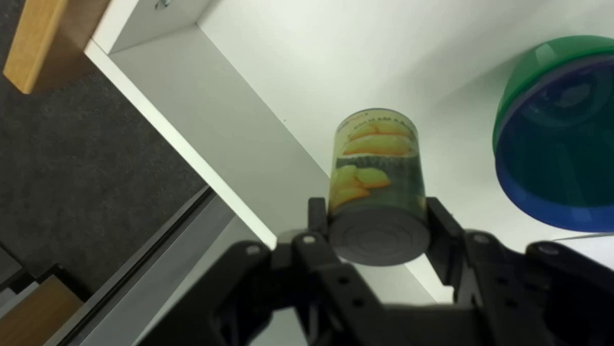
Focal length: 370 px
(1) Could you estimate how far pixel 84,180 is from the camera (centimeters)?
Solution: 169.6 centimeters
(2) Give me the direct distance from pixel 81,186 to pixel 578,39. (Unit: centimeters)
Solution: 194.4 centimeters
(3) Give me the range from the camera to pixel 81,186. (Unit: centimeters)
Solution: 172.9 centimeters
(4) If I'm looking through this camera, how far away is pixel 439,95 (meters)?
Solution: 0.261 meters
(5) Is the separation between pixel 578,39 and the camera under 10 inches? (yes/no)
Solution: yes
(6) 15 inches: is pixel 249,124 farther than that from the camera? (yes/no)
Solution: no
